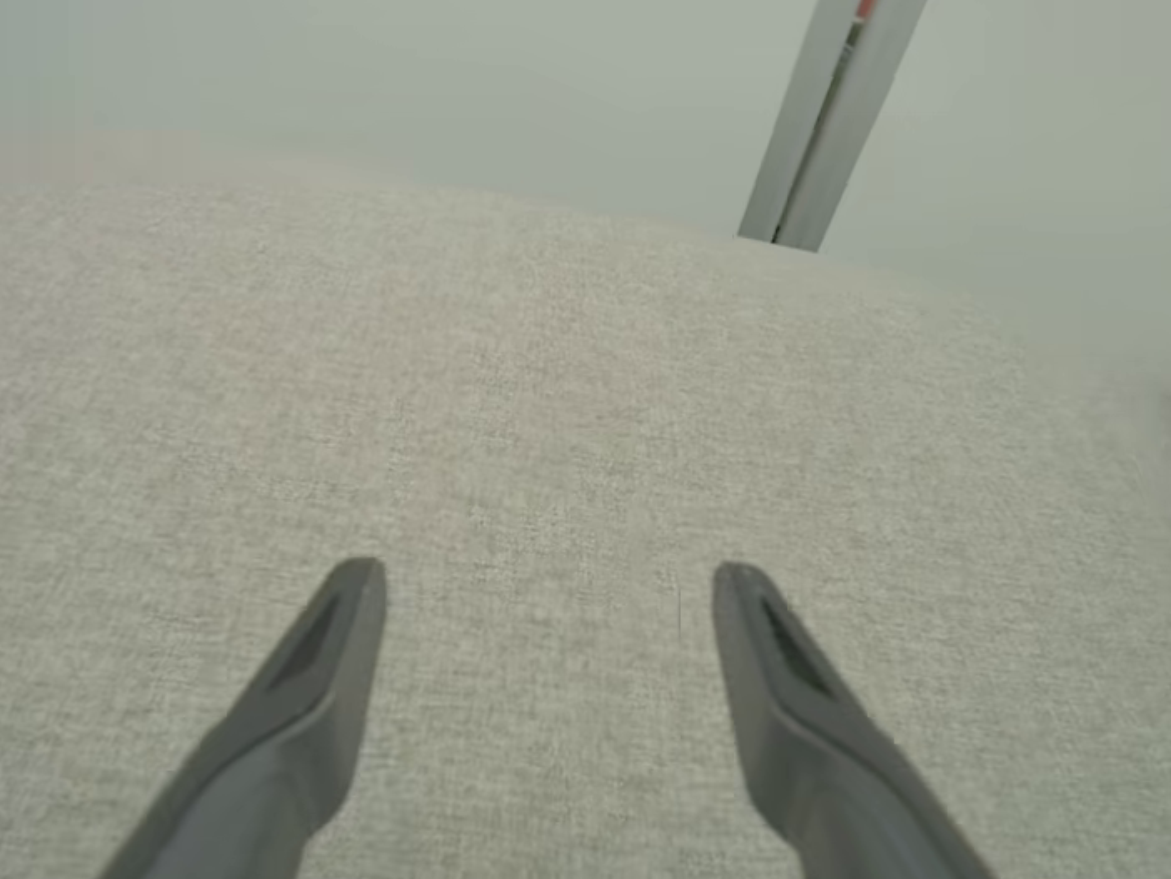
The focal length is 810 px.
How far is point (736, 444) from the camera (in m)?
0.25
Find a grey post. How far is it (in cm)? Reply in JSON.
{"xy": [838, 104], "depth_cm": 63.8}
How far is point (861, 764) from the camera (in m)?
0.07
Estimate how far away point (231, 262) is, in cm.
28.9
